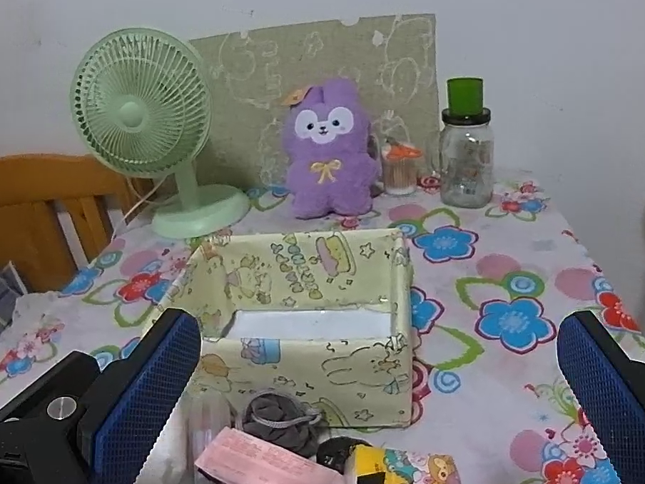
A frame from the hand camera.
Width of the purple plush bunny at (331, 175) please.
12.6 centimetres
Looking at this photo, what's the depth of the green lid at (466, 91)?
59.3 centimetres
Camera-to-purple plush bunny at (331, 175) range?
64.1 centimetres
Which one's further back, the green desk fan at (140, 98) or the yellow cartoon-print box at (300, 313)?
The green desk fan
